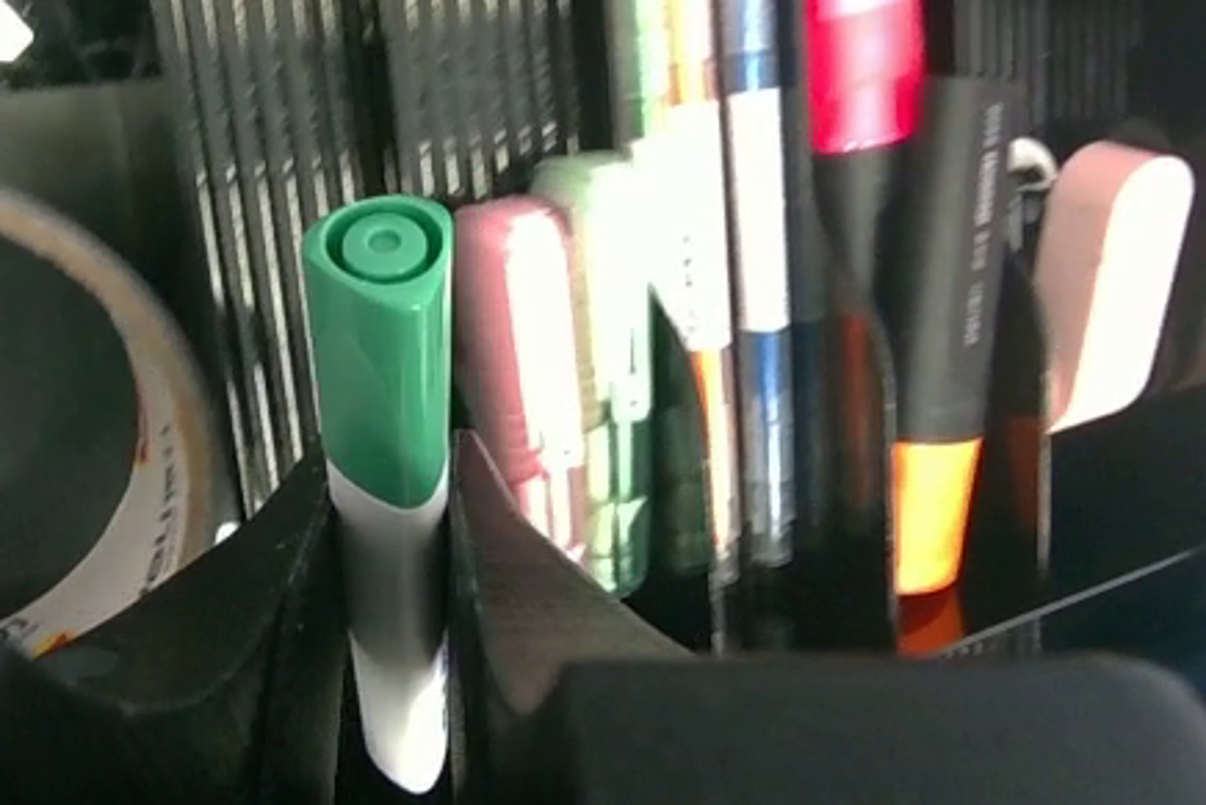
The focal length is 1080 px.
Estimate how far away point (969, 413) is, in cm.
22.0
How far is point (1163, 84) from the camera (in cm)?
22.6
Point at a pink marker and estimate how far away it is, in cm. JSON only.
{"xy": [515, 264], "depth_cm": 17.9}
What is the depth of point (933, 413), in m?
0.217
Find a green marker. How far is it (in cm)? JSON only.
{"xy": [593, 189], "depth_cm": 18.5}
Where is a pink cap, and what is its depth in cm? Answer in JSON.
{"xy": [864, 20], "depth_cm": 21.1}
